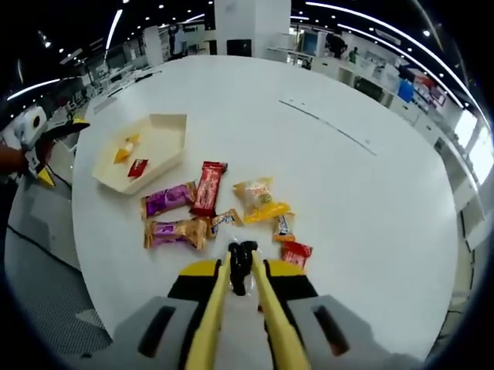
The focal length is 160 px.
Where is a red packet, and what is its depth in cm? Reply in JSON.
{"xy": [208, 188], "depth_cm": 20.7}
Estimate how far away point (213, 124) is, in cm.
32.0
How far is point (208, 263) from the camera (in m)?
0.096
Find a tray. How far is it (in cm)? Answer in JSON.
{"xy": [162, 131], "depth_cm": 30.6}
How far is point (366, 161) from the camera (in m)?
0.259
